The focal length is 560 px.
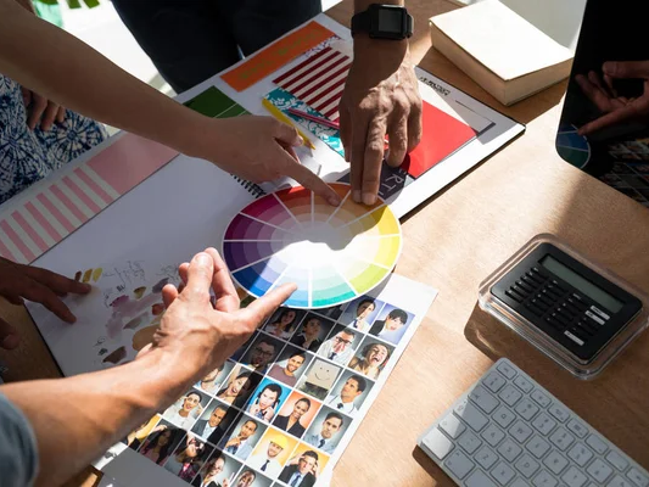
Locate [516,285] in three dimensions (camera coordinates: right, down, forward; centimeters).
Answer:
(23, 5, 69)

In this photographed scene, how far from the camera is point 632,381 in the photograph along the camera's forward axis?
24.4 inches

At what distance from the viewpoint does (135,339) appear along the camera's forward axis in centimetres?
72

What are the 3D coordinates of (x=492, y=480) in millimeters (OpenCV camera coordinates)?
(169, 238, 570)

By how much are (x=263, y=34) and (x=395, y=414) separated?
845 millimetres

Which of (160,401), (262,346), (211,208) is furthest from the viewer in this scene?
(211,208)

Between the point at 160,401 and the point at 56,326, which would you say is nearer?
the point at 160,401

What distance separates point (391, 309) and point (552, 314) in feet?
0.61

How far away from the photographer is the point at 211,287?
734 millimetres

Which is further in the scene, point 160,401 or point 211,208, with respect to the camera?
point 211,208

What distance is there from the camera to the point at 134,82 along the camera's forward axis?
77 cm

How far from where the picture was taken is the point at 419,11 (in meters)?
1.10

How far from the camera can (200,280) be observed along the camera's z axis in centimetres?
65

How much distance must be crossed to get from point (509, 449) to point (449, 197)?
36cm

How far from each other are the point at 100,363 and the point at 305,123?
1.61 ft

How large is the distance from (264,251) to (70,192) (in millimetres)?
359

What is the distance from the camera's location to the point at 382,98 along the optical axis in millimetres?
843

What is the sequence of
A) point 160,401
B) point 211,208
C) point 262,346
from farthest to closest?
point 211,208
point 262,346
point 160,401

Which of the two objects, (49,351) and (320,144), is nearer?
(49,351)

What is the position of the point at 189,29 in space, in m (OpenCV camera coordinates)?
(-0.28, -0.45, 1.19)

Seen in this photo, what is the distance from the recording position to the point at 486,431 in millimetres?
599

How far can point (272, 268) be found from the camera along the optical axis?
29.6 inches

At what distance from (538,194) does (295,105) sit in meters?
0.43
